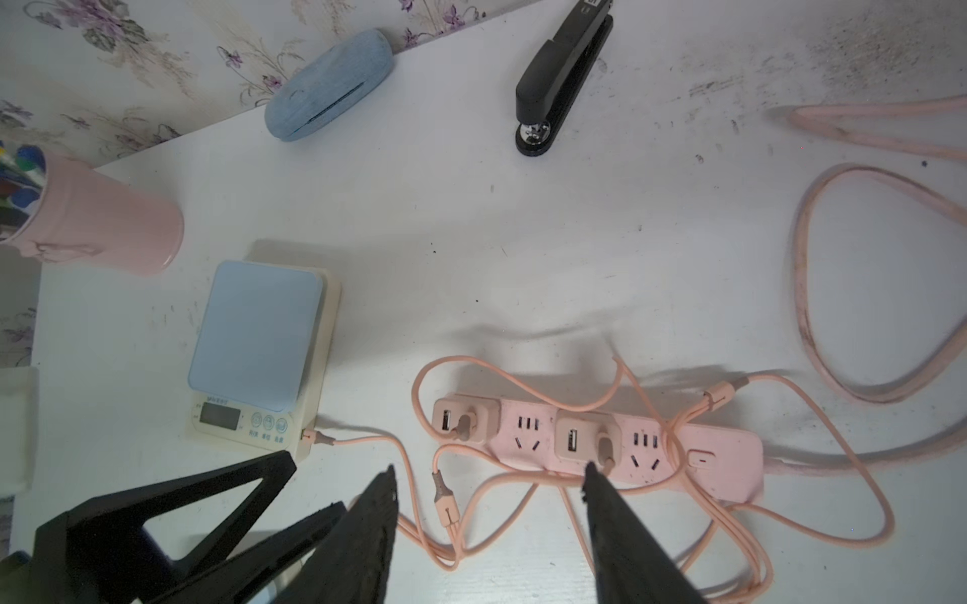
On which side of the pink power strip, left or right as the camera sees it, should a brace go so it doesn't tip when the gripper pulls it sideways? left
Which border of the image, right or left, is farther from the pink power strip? left
